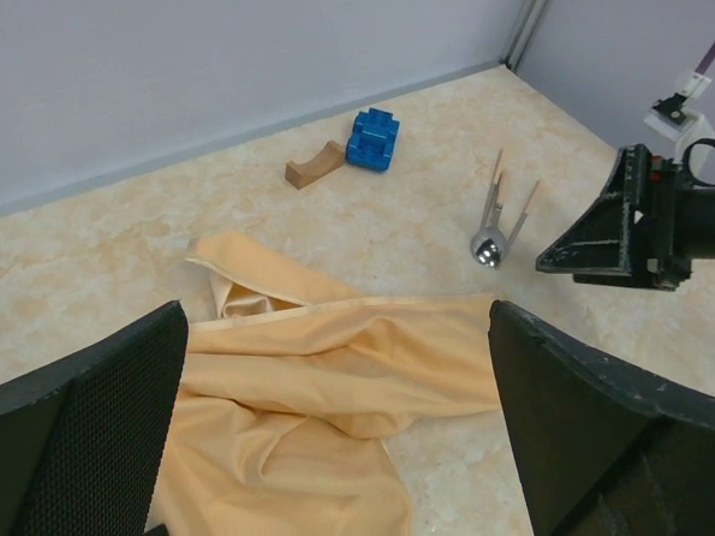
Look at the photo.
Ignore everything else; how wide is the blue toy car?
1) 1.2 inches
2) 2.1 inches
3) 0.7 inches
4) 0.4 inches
2) 2.1 inches
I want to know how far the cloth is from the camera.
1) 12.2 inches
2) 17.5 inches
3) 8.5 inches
2) 17.5 inches
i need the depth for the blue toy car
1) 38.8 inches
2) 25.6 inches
2) 25.6 inches
